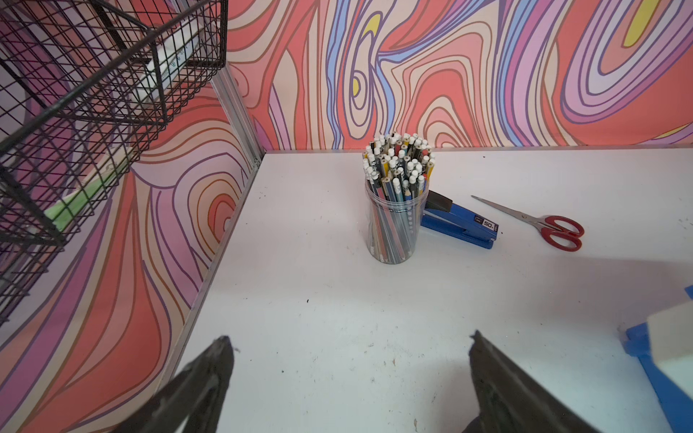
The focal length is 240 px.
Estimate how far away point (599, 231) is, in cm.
41.6
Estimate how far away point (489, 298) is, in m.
0.364
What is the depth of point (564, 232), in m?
0.414
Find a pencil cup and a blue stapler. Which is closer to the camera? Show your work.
Pencil cup: at (393, 217), depth ≈ 31.9 cm
Blue stapler: at (446, 218), depth ≈ 40.9 cm
Compare the depths: 31.9 < 40.9
Closer: pencil cup
